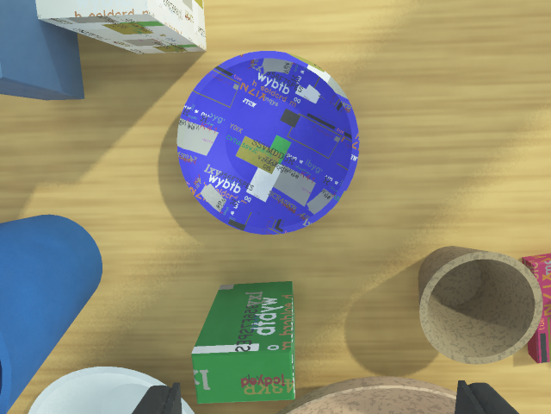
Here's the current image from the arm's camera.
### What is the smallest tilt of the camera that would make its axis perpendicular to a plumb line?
78°.

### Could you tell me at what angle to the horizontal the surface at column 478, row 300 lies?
76°.

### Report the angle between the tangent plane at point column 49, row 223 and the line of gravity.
7°.

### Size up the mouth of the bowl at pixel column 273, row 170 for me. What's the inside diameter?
7.5 cm.

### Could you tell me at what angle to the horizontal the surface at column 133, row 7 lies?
0°.

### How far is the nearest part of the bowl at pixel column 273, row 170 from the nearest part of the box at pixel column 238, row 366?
3.1 cm.

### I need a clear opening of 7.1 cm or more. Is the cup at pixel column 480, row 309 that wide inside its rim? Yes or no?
No.

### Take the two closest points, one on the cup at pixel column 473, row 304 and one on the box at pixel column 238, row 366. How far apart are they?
5.5 cm.

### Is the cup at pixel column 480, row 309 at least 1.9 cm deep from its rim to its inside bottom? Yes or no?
Yes.

